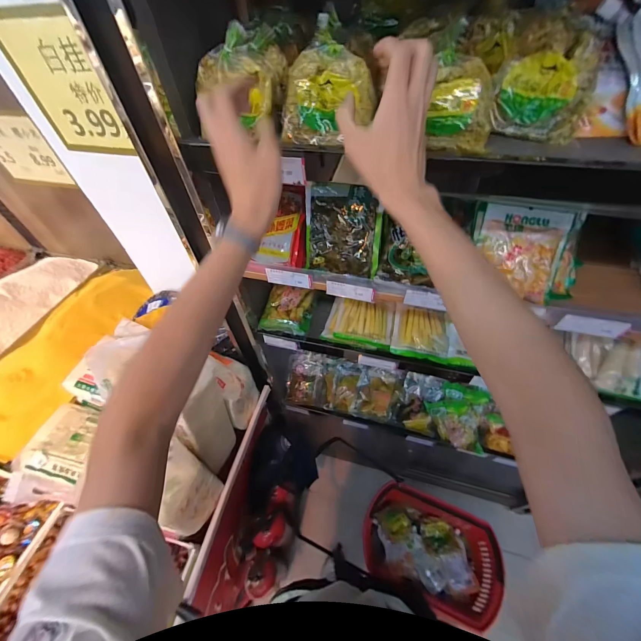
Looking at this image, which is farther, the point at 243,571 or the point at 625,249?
the point at 243,571

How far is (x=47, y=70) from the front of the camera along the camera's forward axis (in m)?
0.568

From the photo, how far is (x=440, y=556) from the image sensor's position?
1.118 m

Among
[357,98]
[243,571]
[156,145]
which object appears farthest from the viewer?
[243,571]

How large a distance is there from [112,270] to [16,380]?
56.7cm

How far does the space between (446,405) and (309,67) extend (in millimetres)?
1006

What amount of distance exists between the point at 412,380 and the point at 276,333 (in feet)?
1.969

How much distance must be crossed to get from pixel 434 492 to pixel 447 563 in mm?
229

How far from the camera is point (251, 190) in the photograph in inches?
13.00

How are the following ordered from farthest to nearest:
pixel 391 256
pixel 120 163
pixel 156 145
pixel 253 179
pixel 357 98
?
pixel 120 163, pixel 391 256, pixel 156 145, pixel 357 98, pixel 253 179

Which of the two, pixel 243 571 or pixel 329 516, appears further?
pixel 329 516

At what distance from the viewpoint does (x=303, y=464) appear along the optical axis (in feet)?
3.854

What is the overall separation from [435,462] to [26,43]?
5.238 feet

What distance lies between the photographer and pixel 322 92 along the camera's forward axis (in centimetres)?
40.0

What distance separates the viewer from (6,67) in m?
0.598

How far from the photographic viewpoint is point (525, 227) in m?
0.491

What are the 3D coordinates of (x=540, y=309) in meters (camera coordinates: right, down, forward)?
(0.368, -0.018, 0.490)

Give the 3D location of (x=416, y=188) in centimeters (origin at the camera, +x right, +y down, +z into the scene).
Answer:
(10.4, -14.2, 31.7)

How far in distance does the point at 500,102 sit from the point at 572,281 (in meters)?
0.334

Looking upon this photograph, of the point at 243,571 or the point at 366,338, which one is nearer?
the point at 366,338

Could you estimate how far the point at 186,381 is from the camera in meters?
0.312

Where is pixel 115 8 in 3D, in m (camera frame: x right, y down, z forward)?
(-0.223, -0.339, 0.319)

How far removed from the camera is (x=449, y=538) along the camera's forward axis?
3.720 feet
